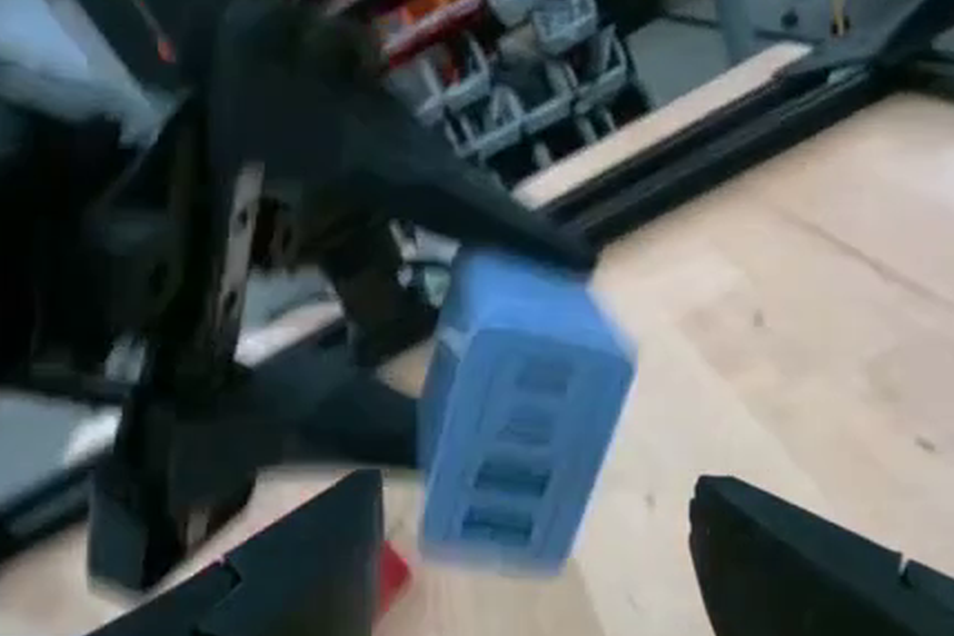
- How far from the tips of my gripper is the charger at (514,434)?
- 1.3 cm.
